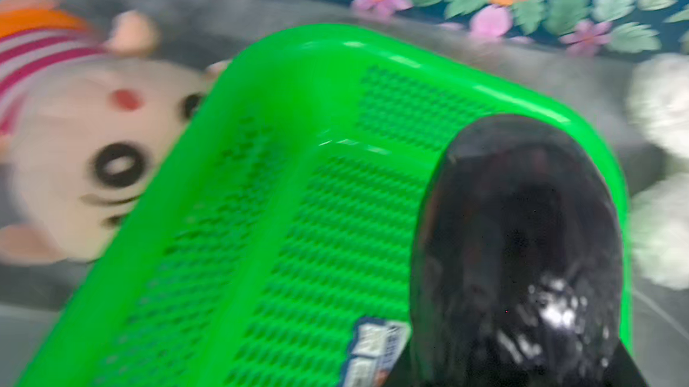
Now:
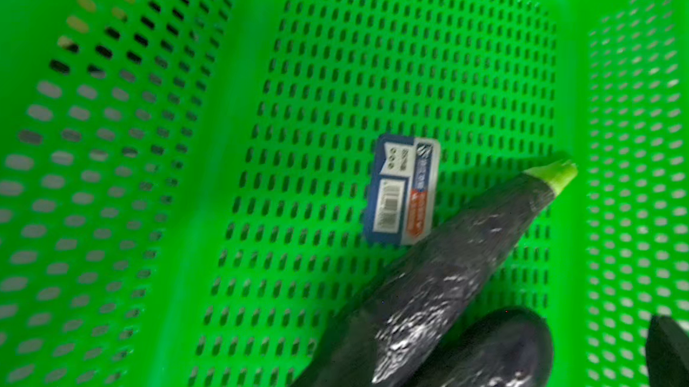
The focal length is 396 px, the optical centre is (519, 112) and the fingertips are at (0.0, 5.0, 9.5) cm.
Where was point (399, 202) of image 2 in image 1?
[365, 380]
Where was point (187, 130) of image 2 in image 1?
[211, 309]
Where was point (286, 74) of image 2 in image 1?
[293, 259]
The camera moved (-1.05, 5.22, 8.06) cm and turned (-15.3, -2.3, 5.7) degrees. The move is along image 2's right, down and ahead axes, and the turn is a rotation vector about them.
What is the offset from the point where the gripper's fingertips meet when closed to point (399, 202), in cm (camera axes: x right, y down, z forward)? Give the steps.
In image 1: (365, 380)
Lens distortion: small, but non-square pixels can throw off triangulation
Estimated depth ≈ 21.3 cm
Right of the camera ≈ -6.4 cm
Down from the camera ≈ 4.5 cm
Offset = (right, down, depth) - fingertips = (-6.4, 4.5, 21.3) - (0.0, 5.0, 9.5) = (-6.4, -0.5, 11.8) cm
Between the fingers? no
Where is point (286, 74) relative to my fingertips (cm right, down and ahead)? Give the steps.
In image 1: (293, 259)
Lens distortion: small, but non-square pixels can throw off triangulation
Estimated depth ≈ 21.4 cm
Right of the camera ≈ -12.5 cm
Down from the camera ≈ -1.9 cm
Offset = (right, down, depth) - fingertips = (-12.5, -1.9, 21.4) - (0.0, 5.0, 9.5) = (-12.5, -6.9, 11.9) cm
Between the fingers? no
